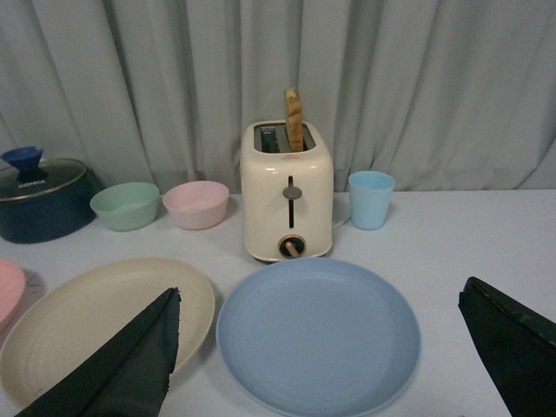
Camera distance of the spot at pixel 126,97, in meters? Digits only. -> 0.607
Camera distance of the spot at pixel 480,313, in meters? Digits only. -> 0.091
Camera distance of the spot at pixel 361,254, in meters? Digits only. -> 0.546
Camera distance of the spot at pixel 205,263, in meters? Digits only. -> 0.537
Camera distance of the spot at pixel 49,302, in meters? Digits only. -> 0.429
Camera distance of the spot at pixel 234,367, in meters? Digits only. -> 0.355
